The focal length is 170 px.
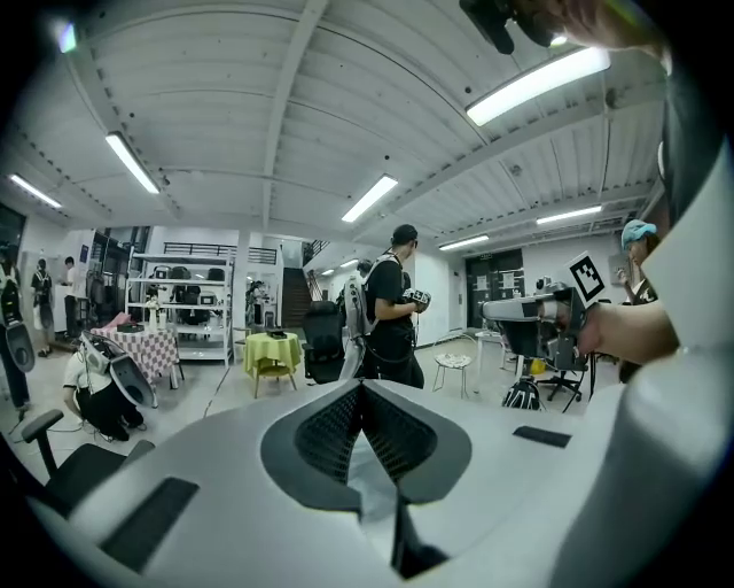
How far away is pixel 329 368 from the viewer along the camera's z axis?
1741 mm

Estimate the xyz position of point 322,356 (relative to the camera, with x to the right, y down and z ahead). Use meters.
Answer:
(-0.476, 0.746, 1.964)

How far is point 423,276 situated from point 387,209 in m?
2.026

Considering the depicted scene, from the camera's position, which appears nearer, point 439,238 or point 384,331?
point 384,331

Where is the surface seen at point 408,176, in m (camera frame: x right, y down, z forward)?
(0.646, -1.656, 2.110)

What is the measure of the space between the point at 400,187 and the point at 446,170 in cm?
74.5

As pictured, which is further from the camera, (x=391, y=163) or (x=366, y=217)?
(x=366, y=217)

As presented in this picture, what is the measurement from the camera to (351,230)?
13.280 feet

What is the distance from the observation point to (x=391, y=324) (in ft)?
3.640

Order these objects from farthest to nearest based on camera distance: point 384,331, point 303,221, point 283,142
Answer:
point 303,221, point 283,142, point 384,331

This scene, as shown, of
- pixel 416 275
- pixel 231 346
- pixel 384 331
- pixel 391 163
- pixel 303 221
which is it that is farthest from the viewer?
pixel 416 275

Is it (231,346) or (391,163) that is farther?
(231,346)

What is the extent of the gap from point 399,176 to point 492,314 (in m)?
2.558

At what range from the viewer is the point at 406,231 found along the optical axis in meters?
1.141

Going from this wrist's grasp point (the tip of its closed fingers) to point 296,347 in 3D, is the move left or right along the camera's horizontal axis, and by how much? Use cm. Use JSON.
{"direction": "left", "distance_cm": 78.4}

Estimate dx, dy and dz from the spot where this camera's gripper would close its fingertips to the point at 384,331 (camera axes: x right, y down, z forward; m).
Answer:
(0.136, 0.192, 1.005)

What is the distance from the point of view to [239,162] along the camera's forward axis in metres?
1.614

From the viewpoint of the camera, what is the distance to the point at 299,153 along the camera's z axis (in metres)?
1.673

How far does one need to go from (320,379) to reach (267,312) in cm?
483.7

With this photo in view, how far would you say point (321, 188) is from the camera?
7.903 feet

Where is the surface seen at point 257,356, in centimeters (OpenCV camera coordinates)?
(-110.2, 65.5, 158.9)

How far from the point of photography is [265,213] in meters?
2.716

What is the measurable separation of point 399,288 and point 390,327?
26.1cm

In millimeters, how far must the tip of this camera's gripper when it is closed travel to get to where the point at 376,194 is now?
2256

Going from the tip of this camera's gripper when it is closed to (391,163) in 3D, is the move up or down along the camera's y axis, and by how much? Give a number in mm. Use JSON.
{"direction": "up", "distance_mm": 1725}

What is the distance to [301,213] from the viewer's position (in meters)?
3.138

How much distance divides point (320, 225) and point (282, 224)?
2.763 ft
